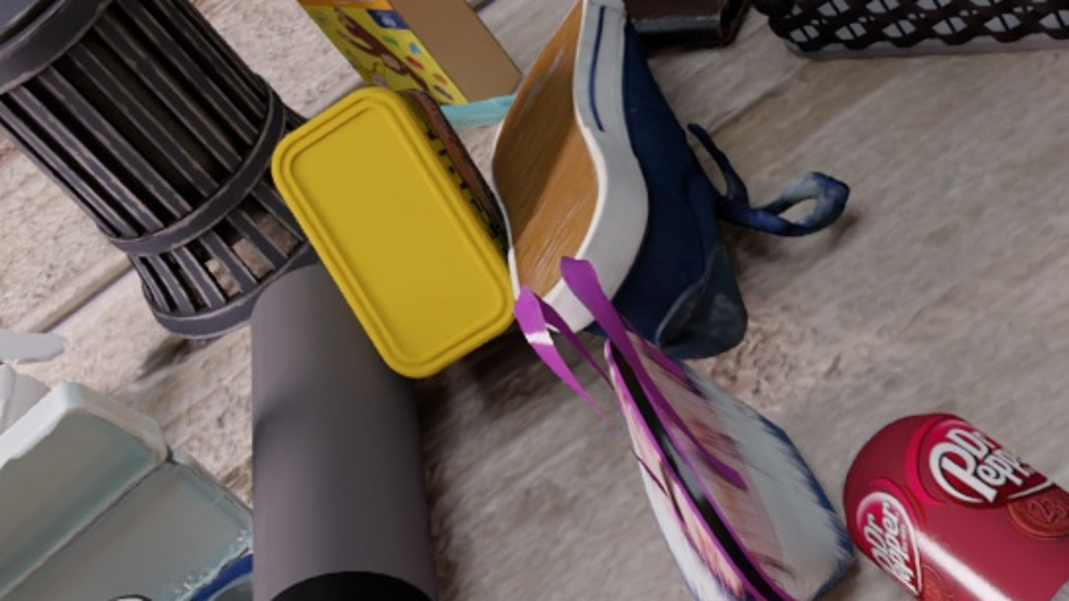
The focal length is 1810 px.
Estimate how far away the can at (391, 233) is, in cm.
88.9
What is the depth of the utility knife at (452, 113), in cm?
98.0
